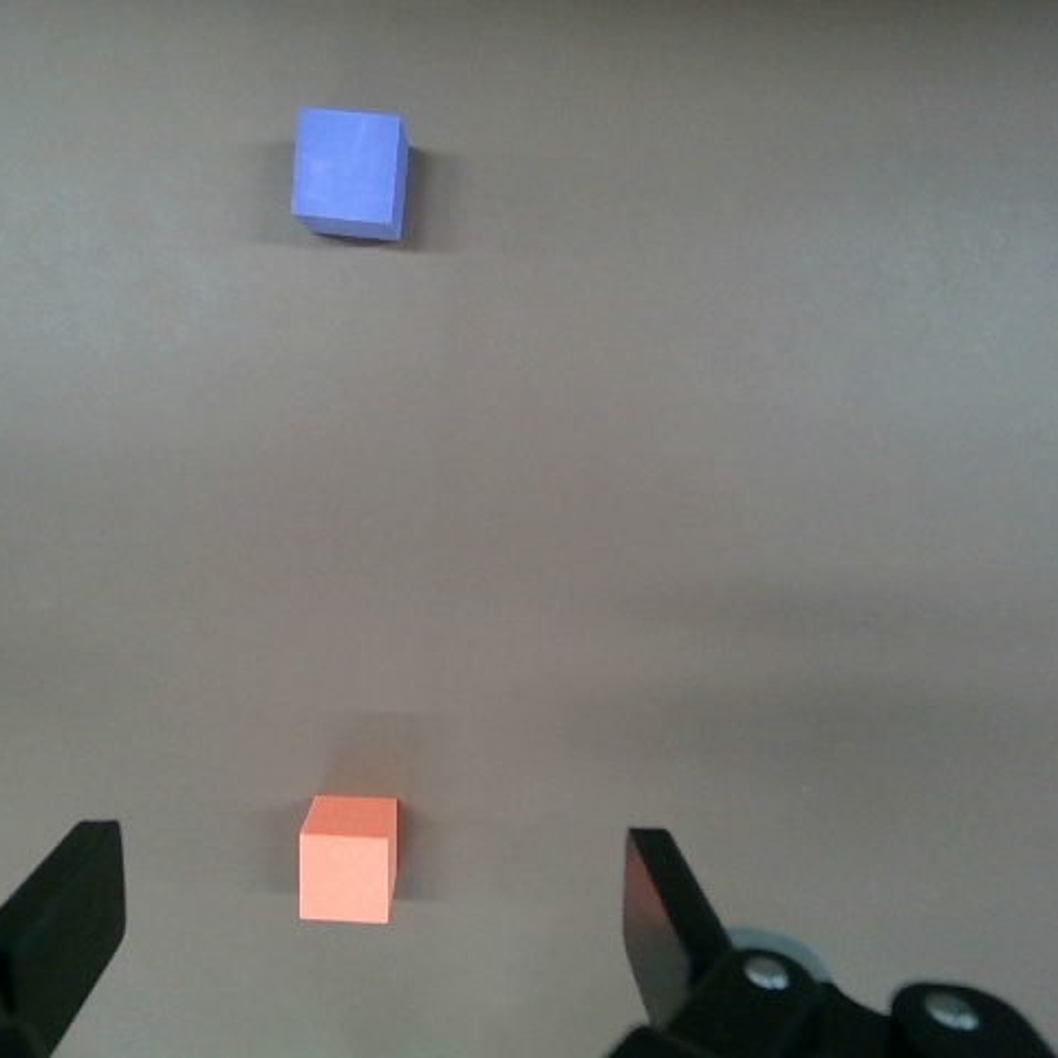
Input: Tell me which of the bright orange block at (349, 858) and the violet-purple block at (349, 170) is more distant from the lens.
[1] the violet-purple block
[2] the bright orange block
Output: [2] the bright orange block
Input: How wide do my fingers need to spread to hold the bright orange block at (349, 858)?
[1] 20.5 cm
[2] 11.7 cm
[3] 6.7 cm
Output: [3] 6.7 cm
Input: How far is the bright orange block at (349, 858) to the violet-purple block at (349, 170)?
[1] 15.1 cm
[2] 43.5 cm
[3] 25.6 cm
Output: [2] 43.5 cm
